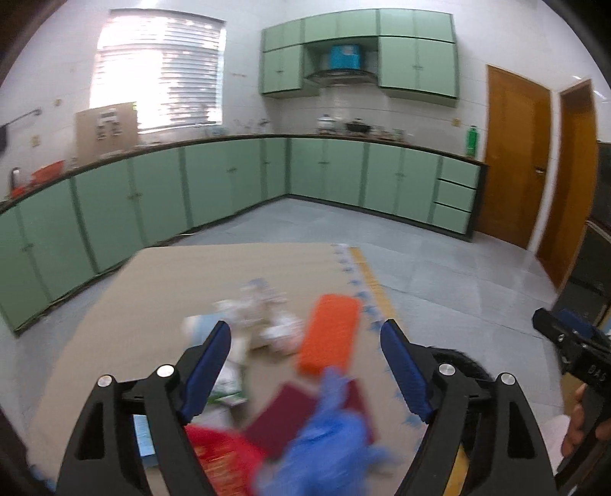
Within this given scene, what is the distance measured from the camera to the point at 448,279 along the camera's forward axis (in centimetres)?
131.0

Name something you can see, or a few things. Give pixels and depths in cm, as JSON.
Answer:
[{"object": "flat brown tabletop", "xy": [160, 290], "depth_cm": 36.6}, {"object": "bumpy orange block", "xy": [330, 334], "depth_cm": 27.3}, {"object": "wrinkled blue glove", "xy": [325, 446], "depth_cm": 12.3}]

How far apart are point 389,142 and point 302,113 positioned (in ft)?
4.669

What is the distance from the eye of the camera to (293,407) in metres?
0.200

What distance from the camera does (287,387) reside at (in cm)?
21.9

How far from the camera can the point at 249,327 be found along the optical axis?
254 mm

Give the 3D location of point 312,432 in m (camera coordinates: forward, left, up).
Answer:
(0.142, -0.005, -0.131)

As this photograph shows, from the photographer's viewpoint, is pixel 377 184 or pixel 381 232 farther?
pixel 377 184

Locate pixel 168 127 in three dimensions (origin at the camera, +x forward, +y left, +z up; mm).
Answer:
(1656, 1290, 1240)

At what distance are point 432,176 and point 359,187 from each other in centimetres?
75.0

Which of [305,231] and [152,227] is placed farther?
[305,231]

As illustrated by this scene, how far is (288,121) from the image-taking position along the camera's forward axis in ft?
9.202

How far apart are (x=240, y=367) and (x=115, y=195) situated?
1.532 metres

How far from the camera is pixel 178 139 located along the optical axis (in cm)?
150.3

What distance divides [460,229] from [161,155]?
2.554 metres

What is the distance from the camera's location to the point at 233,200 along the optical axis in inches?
80.22

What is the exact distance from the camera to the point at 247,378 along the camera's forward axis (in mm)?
239

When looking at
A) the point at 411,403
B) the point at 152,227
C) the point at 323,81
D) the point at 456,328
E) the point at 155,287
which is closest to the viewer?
the point at 411,403
